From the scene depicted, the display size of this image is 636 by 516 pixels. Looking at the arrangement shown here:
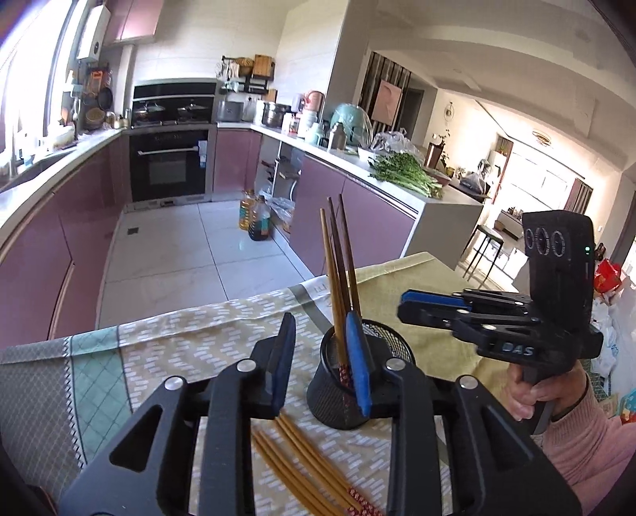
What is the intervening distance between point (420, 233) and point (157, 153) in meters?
2.137

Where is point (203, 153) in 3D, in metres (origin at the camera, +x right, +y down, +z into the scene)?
(-1.063, -0.942, 1.900)

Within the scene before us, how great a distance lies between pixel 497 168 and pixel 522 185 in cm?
93.6

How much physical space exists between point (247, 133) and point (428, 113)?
356.7 centimetres

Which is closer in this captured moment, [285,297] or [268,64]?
[285,297]

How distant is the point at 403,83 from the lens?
10.163 feet

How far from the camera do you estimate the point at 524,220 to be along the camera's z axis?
162 millimetres

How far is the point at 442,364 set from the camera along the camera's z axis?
311mm

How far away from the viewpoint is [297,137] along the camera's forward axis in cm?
146.4

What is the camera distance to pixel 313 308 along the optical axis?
36.5 centimetres

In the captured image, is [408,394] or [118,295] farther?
[118,295]

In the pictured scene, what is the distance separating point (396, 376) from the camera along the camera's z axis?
7.4 centimetres

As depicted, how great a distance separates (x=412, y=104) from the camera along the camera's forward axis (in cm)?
356.1

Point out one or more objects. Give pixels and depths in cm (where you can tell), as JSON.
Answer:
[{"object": "patterned cloth", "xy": [190, 349], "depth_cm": 25.2}, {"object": "mesh cup", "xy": [332, 401]}]

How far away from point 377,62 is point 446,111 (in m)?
2.036

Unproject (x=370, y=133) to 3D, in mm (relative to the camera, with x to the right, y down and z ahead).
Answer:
(362, -890, 1594)

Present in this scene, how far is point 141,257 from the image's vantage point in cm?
136.0

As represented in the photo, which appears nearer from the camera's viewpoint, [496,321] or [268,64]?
[496,321]
